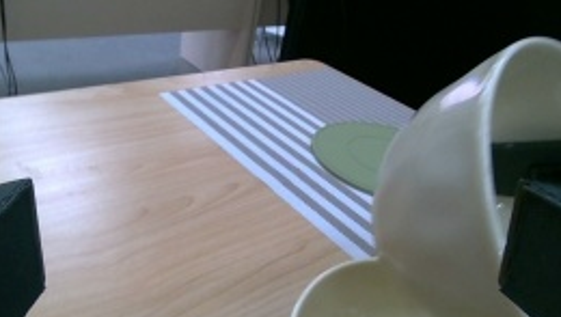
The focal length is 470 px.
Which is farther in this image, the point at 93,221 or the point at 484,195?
the point at 93,221

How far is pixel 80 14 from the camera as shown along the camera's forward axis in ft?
5.057

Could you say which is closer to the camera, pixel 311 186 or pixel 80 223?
pixel 80 223

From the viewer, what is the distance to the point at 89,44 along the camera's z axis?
2.432m

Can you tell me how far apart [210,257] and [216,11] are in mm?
1704

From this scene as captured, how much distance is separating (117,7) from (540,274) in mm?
1743

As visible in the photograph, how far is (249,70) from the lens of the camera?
683mm

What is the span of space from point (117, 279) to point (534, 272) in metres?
0.277

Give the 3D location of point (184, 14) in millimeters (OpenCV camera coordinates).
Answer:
(-377, -562, 1802)

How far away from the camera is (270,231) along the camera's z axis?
38.1 cm

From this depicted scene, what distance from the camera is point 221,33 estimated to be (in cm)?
223.6

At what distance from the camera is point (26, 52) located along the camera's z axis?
2.187m

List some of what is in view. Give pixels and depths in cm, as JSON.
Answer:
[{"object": "grey striped mat", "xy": [279, 126], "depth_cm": 54.6}, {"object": "flat green plate", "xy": [354, 141], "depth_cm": 53.9}]

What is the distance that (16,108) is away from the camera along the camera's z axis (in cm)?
47.3

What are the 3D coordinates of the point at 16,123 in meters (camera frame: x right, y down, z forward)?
(-0.268, -0.035, 0.448)

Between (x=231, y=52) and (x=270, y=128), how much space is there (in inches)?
69.46

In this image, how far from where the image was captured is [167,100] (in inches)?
21.80

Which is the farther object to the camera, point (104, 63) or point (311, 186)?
point (104, 63)
